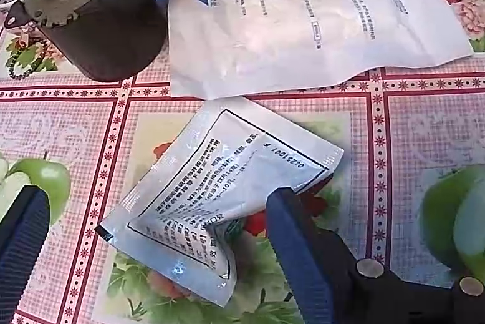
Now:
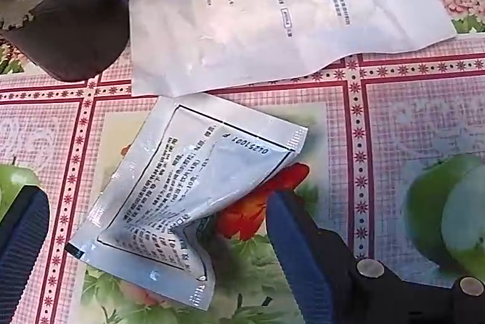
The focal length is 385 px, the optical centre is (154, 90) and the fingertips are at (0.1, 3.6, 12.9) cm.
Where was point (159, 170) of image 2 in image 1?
[198, 168]
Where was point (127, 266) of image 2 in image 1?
[157, 257]
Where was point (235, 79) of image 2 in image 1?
[267, 86]
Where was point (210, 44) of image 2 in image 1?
[244, 52]
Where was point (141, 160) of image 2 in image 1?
[181, 156]
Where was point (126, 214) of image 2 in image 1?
[160, 206]
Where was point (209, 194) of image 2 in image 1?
[245, 198]
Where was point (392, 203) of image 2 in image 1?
[408, 209]
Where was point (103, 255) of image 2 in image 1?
[134, 245]
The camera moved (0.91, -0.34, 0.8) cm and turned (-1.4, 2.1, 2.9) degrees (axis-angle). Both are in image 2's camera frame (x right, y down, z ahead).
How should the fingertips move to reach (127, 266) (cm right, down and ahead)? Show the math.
Match in image 1: (157, 257)
Lens distortion: too large to triangulate
Depth by eye ≈ 13.1 cm
Right of the camera ≈ -1.0 cm
Down from the camera ≈ 6.4 cm
Offset = (right, down, depth) - fingertips = (-1.0, 6.4, 13.1) - (0.1, 3.6, 12.9) = (-1.1, 2.8, 0.2) cm
Would the fingertips close on that exact spot? no
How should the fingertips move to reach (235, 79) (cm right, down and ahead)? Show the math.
Match in image 1: (267, 86)
Lens distortion: too large to triangulate
Depth by eye ≈ 14.6 cm
Right of the camera = (x - centre x) × depth / focal length = (235 - 154) × 14.6 / 385 = 3.1 cm
Down from the camera = (y - centre y) × depth / focal length = (79 - 90) × 14.6 / 385 = -0.4 cm
Offset = (right, down, depth) - fingertips = (3.1, -0.4, 14.6) - (0.1, 3.6, 12.9) = (3.0, -4.0, 1.7) cm
Would the fingertips close on that exact spot? no
